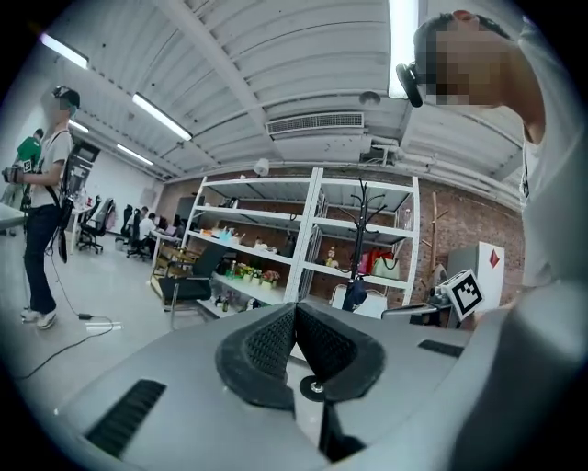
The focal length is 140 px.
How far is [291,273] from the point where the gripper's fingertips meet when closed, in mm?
1196

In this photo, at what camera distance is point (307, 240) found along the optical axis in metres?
1.29

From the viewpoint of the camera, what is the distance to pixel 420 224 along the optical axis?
151.7cm

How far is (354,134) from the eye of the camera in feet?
4.83

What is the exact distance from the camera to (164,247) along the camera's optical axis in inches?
67.86

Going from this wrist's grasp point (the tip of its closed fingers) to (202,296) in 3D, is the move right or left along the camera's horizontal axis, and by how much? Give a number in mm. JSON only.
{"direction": "left", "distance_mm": 979}

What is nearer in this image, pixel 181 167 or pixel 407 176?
pixel 407 176

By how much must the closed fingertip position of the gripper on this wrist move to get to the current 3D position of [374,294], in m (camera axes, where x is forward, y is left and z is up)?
(0.973, -0.704, -0.486)

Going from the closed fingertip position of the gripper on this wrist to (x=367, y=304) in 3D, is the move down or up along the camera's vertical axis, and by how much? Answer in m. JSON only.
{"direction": "down", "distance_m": 0.555}

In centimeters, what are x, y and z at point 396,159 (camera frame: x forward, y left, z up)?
(152.8, -140.4, 103.0)

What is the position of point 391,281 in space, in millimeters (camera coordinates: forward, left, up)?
(968, -794, -389)

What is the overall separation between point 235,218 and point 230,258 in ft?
2.19

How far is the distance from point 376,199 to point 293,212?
1.18 meters

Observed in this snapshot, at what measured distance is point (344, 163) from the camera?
186.3cm

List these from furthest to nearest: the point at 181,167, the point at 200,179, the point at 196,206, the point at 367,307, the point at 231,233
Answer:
the point at 181,167, the point at 200,179, the point at 196,206, the point at 231,233, the point at 367,307

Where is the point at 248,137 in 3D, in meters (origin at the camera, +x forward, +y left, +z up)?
(2.236, 0.861, 1.819)

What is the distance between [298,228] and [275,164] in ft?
4.20

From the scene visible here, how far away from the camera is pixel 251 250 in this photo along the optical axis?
1.47 meters

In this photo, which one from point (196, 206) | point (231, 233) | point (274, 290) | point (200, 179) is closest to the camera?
point (274, 290)

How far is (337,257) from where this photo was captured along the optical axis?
1.79 metres

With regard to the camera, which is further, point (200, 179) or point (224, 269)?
point (200, 179)

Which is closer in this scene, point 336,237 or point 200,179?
point 336,237

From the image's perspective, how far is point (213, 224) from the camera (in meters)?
2.66

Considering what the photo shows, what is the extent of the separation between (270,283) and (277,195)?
1279 millimetres

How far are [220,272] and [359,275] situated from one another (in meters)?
1.57

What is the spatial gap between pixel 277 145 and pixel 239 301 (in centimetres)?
243.4

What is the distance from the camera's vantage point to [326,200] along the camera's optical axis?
72.33 inches
